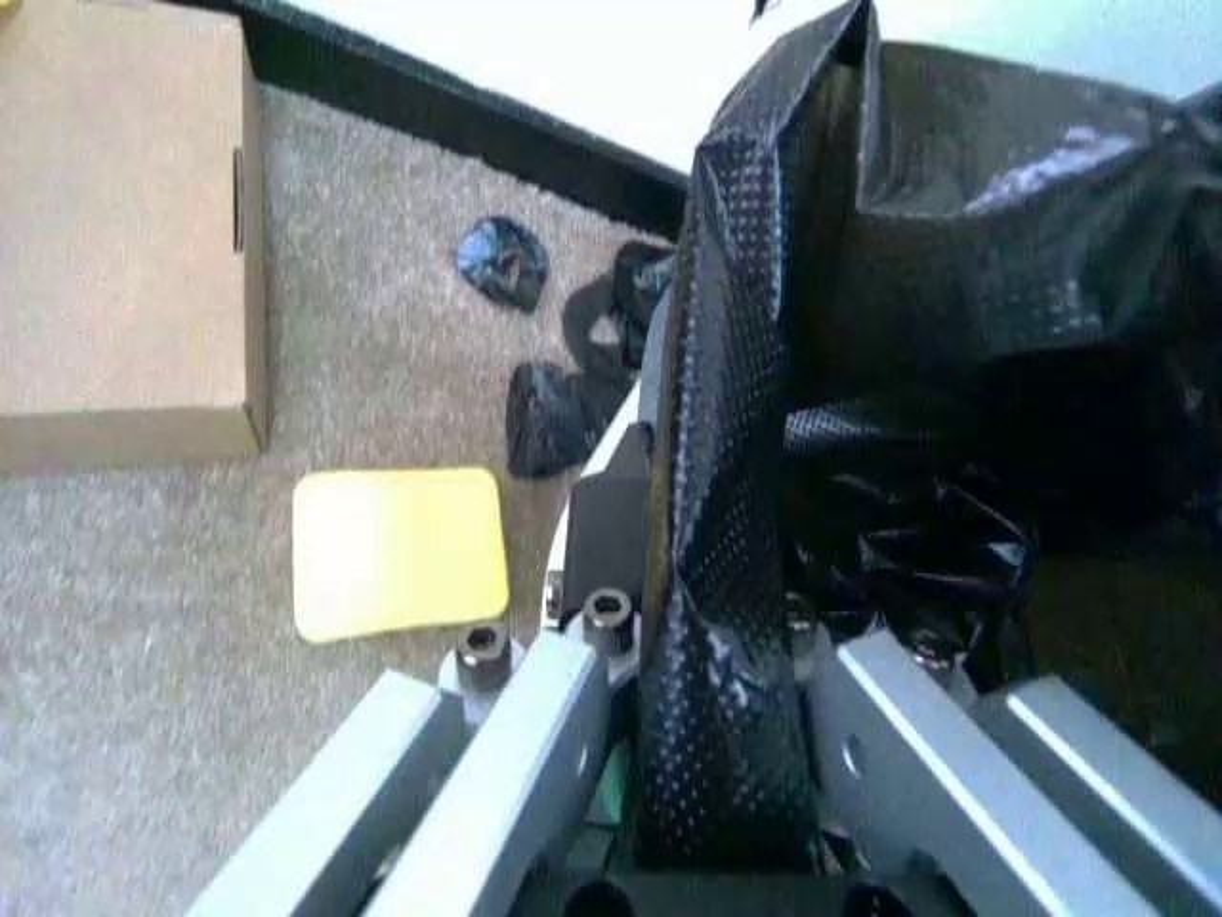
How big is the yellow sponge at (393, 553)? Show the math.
Real span ≈ 11.1 cm
Edge pixels: (292, 557), (502, 549)
Span in pixels = √((502 − 292)² + (557 − 549)²) = 210 px
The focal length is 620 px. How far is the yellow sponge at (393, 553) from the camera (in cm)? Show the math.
Distance = focal length × real span / span in pixels = 620 × 11.1 / 210 = 32.8 cm
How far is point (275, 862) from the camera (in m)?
0.06
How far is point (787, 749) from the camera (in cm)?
8.5
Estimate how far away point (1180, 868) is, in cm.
6.2
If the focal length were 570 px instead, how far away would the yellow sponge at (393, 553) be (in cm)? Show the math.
Distance = focal length × real span / span in pixels = 570 × 11.1 / 210 = 30.1 cm
